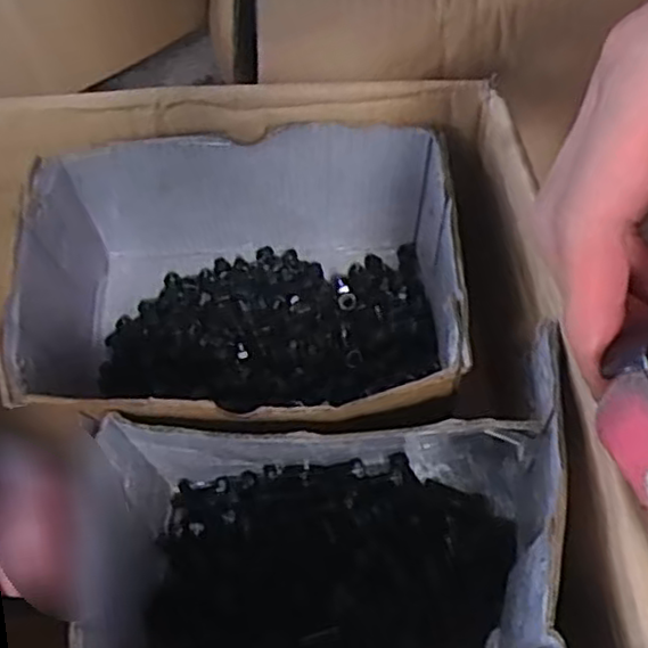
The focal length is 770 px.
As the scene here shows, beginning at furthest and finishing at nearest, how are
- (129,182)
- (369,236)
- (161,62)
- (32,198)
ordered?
1. (161,62)
2. (369,236)
3. (129,182)
4. (32,198)

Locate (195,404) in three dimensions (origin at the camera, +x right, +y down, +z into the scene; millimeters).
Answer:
(-55, 34, 329)

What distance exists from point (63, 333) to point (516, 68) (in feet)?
0.987

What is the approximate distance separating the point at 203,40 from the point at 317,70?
192 mm

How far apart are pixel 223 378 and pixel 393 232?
0.140m

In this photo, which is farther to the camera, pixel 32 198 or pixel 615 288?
pixel 32 198

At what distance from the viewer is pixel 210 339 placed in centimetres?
42.7

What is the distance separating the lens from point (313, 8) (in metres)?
0.447

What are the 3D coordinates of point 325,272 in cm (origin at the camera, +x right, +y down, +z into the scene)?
(0.1, -3.2, 48.4)

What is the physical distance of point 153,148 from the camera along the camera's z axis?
0.393 meters

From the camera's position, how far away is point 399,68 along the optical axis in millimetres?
460

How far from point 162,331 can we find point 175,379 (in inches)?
1.61

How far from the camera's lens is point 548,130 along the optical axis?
1.532 feet

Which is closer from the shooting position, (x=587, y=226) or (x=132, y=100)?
(x=587, y=226)

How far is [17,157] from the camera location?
425mm

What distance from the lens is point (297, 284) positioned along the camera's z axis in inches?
17.82

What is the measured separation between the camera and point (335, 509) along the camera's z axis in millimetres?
383

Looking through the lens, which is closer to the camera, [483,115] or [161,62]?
[483,115]

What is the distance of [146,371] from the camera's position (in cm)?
41.4

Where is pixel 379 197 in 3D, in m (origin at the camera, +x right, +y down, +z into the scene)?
(0.032, -0.073, 0.443)

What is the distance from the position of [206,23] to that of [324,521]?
1.427ft

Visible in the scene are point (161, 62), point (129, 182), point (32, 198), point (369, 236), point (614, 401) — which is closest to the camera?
point (614, 401)

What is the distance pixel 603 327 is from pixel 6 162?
0.348 m
